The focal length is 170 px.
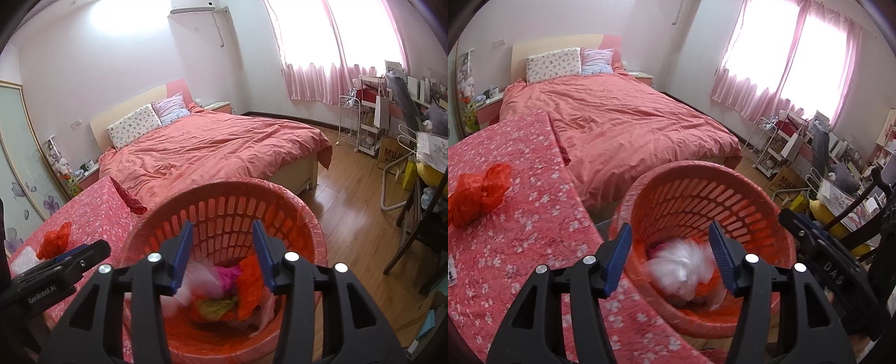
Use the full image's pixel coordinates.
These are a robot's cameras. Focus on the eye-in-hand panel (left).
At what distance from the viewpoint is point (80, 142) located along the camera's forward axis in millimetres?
1706

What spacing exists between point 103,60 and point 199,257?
2.64 metres

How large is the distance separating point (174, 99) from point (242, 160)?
1.87 meters

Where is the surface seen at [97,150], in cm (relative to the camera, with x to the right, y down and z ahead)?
(-173.5, -45.2, 189.7)

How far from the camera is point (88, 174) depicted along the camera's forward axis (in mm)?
1626

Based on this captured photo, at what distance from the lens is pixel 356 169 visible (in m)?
1.20

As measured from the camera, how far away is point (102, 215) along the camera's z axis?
290 mm

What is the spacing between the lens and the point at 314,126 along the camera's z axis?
207.7cm

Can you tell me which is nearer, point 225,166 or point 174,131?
point 225,166

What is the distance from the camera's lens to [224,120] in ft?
5.00

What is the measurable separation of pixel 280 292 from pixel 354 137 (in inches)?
86.78

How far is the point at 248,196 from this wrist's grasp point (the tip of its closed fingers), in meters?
0.16

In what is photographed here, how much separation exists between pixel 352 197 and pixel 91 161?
9.177 feet

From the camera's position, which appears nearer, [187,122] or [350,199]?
[350,199]

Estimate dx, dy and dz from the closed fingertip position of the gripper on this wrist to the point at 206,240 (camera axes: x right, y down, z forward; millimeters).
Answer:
(-36, 84, 223)

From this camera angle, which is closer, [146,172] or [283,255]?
[283,255]

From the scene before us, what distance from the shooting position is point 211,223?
1.100ft

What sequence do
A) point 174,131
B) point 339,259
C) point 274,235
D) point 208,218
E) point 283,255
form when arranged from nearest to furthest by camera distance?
point 283,255, point 274,235, point 208,218, point 339,259, point 174,131

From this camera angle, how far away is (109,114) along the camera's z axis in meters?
1.76

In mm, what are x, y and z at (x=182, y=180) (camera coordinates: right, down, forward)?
(-185, -10, 777)

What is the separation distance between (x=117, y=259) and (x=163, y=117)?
216.2 cm

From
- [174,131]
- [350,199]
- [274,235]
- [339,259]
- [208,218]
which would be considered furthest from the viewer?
[174,131]

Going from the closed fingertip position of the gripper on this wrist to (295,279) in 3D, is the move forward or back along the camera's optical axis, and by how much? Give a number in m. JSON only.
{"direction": "back", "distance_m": 0.070}

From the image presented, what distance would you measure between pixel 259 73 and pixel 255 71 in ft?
0.33

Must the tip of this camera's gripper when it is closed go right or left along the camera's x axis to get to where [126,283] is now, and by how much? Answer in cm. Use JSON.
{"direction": "left", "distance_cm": 4.6}

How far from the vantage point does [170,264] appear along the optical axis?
0.07 meters

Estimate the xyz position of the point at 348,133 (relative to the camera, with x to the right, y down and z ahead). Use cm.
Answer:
(153.7, -61.2, 163.7)
